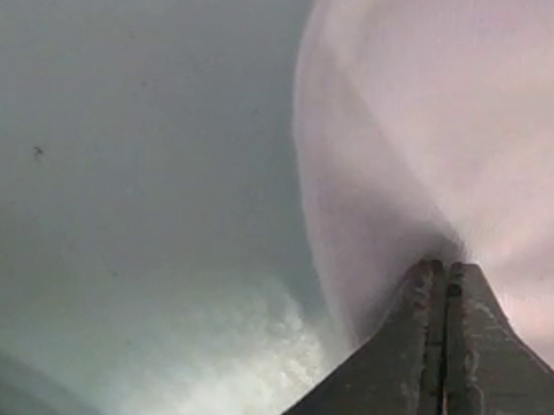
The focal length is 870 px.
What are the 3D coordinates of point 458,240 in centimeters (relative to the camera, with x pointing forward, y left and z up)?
(14.8, -3.2, -0.6)

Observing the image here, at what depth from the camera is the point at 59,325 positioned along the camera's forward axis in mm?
133

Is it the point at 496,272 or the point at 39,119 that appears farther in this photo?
the point at 496,272

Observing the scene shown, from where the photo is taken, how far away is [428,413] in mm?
86

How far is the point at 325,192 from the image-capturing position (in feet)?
0.446

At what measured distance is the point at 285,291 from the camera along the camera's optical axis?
143 millimetres

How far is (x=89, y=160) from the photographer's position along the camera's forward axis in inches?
4.79

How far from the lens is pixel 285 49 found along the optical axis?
4.82 inches

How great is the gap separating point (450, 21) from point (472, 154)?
2.4 centimetres

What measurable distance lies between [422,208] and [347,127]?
21 millimetres

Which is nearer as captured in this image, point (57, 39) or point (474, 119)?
point (57, 39)

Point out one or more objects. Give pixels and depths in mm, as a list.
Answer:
- white sock (544,73): 136 mm

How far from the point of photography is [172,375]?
143mm

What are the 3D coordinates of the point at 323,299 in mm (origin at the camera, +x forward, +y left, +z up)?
(147, -8, -15)

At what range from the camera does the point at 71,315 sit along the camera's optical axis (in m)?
0.132

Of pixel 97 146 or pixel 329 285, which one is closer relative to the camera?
pixel 97 146

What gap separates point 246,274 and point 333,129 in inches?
1.05

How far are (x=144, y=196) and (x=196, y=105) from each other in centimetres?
1.5
